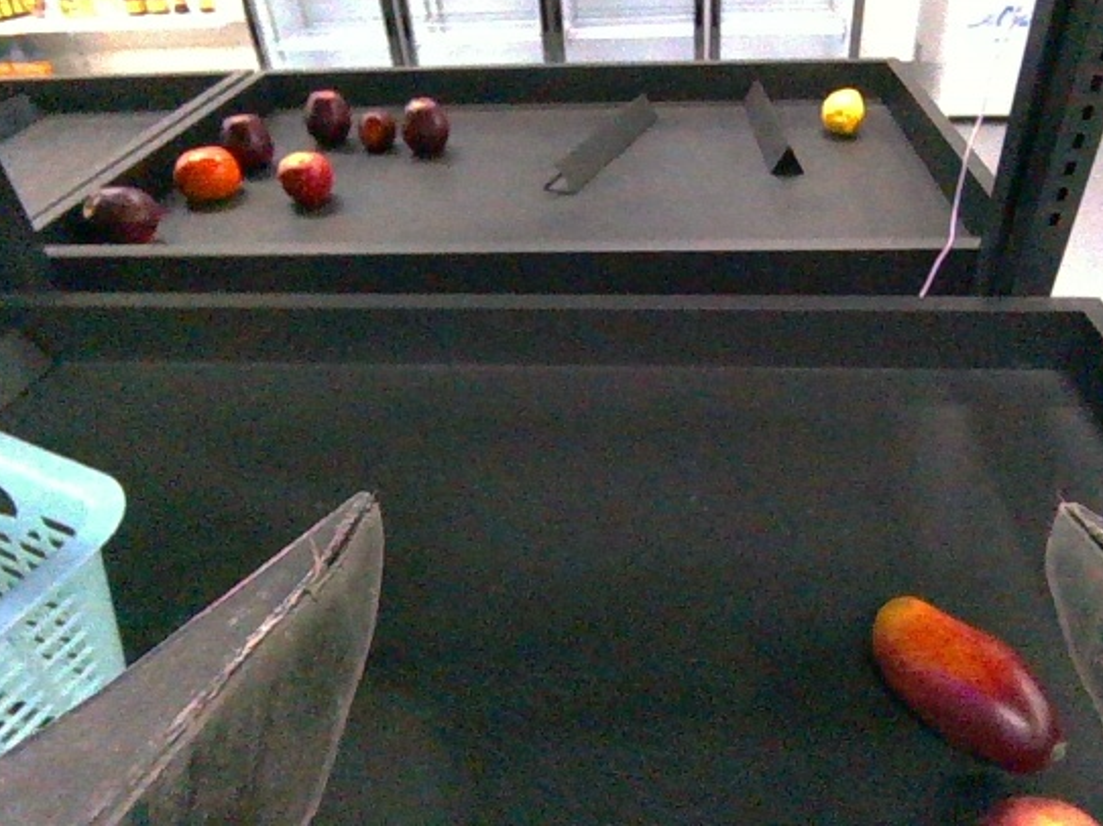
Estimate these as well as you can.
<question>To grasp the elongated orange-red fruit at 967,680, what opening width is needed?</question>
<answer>~2.6 inches</answer>
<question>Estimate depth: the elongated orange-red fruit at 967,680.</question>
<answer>~18.6 inches</answer>
